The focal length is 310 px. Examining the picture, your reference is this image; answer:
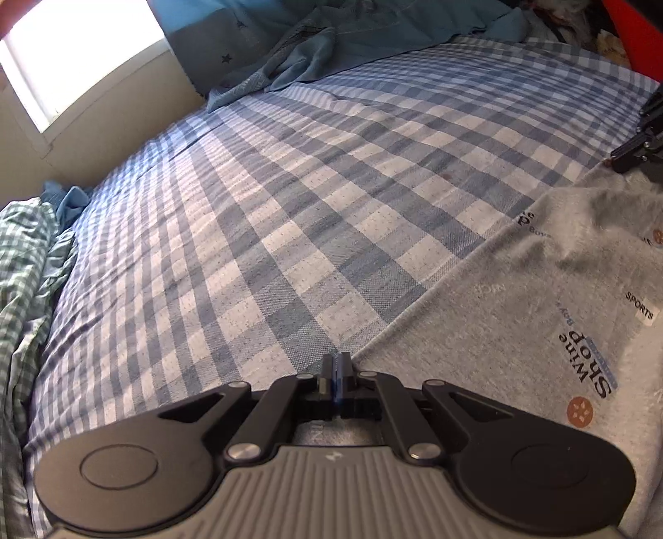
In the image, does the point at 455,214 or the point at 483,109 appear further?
the point at 483,109

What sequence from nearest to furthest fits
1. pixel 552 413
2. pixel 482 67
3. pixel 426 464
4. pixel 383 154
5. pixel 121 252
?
pixel 426 464
pixel 552 413
pixel 383 154
pixel 121 252
pixel 482 67

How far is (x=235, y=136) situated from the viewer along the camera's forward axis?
0.457m

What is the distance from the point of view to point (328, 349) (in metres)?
0.181

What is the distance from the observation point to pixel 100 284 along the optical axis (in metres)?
0.326

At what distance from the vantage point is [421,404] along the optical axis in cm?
8.7

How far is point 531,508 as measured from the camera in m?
0.035

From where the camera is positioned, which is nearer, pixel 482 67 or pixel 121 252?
pixel 121 252

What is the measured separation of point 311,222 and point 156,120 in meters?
0.833

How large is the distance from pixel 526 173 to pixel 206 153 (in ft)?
1.548

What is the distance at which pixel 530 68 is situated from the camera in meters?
0.363

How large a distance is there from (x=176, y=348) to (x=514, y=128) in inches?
15.52

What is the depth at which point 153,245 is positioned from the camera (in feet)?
1.074

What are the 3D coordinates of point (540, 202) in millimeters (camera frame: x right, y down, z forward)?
(160, -66, 195)

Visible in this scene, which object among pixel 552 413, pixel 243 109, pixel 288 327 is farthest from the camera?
pixel 243 109

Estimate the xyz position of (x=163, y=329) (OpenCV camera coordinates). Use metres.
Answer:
(-0.148, 0.037, 0.235)

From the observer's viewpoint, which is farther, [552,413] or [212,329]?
[212,329]

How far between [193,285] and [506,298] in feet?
0.810

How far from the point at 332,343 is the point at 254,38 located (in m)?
1.007

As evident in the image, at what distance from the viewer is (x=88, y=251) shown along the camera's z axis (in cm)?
41.0

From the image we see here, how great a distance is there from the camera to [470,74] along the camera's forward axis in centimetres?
38.3

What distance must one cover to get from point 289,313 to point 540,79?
521 mm

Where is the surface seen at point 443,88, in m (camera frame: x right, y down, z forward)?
(0.159, -0.294, 0.365)
